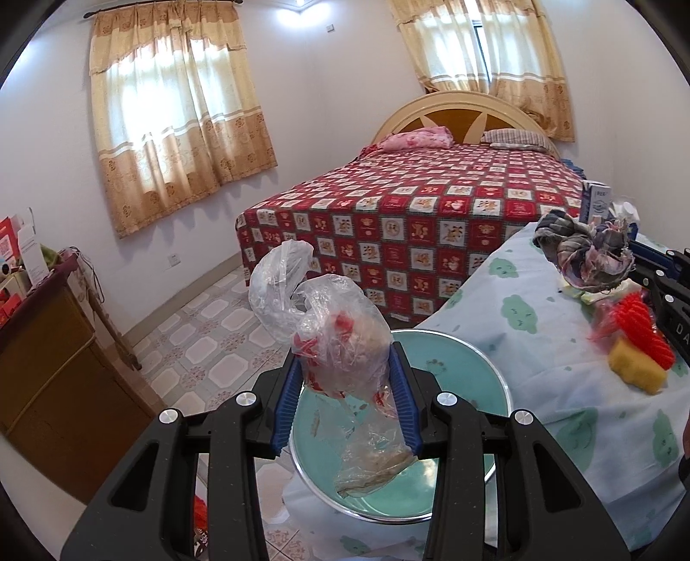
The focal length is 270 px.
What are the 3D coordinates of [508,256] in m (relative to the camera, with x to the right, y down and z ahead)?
(0.269, -0.045, 0.381)

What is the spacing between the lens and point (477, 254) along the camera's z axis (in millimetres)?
704

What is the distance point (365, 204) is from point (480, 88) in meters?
2.19

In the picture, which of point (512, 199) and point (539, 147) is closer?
point (512, 199)

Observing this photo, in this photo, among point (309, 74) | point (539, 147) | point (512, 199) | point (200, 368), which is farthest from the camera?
point (309, 74)

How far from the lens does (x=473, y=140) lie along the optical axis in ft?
6.78

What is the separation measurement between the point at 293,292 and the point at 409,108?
111.99 inches

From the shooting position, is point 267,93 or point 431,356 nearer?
point 431,356

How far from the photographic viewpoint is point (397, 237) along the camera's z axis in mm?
840

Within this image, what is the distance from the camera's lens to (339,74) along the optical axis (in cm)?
235.8

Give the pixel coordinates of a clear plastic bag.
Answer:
(340, 345)

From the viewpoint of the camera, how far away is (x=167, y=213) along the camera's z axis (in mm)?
1537

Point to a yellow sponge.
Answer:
(634,367)

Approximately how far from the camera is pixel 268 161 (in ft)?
7.25

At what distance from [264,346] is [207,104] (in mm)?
1893

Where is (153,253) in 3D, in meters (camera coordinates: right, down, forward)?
(-1.401, -0.224, 1.562)

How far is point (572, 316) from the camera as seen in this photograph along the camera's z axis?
244 millimetres

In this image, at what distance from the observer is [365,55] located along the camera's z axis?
82.12 inches

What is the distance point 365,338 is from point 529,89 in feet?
9.17
